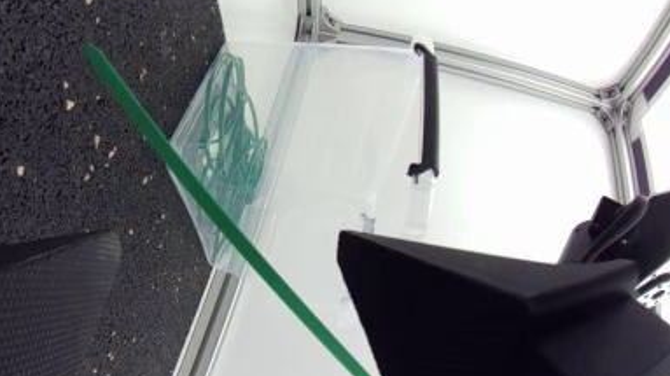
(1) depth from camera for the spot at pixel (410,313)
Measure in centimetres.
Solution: I'd estimate 7.6 centimetres.
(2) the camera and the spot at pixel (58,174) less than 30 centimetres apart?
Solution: yes
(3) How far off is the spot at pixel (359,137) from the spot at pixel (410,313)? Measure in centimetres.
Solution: Close to 20.0 centimetres.
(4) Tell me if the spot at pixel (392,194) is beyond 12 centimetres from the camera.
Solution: yes
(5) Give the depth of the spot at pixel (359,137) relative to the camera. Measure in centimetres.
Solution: Its depth is about 26.8 centimetres.
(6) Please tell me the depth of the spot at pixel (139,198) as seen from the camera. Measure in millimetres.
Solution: The spot at pixel (139,198) sits about 238 millimetres away.
